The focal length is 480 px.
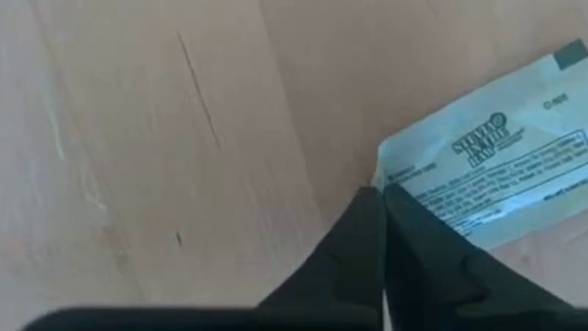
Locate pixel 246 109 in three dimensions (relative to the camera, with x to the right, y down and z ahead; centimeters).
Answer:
(-0.9, -1.1, 9.4)

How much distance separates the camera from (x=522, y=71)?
0.291 feet

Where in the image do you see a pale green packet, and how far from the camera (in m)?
[510, 162], 0.094 m

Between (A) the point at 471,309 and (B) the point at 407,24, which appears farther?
(B) the point at 407,24

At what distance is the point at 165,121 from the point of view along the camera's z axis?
0.313 feet

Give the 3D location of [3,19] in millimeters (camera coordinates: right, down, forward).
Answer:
(-55, -28, 92)

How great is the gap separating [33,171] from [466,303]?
0.282 ft

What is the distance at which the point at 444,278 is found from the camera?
0.218 ft

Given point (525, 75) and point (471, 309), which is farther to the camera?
point (525, 75)

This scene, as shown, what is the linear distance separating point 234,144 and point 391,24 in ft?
0.126

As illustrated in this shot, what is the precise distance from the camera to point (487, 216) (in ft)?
0.322

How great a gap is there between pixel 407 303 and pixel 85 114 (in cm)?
7.0

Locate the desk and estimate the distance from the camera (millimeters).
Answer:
[50, 69], 94 millimeters

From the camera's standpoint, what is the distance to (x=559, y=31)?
0.086m

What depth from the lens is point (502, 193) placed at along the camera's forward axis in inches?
3.80

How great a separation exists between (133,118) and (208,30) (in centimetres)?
2.3

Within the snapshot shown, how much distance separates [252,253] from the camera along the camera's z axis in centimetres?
10.2

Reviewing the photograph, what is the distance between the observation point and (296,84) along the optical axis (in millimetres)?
92
